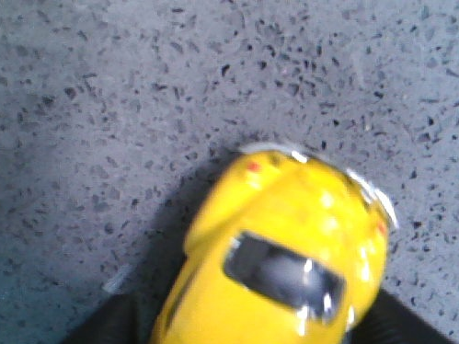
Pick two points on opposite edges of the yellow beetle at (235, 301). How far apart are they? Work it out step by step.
Physical span ≈ 3.9 cm
Opposite edges: (177, 281), (341, 339)
Apparent span = √((341 - 177)² + (339 - 281)²) = 174 px
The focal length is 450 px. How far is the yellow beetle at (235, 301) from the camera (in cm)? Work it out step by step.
Distance = focal length · physical span / apparent span = 450 · 3.9 / 174 = 10.1 cm
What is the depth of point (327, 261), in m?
0.096
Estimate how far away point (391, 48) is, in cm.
10.8
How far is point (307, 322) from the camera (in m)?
0.094
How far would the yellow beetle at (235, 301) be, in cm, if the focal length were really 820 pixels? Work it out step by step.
Distance = focal length · physical span / apparent span = 820 · 3.9 / 174 = 18.4 cm
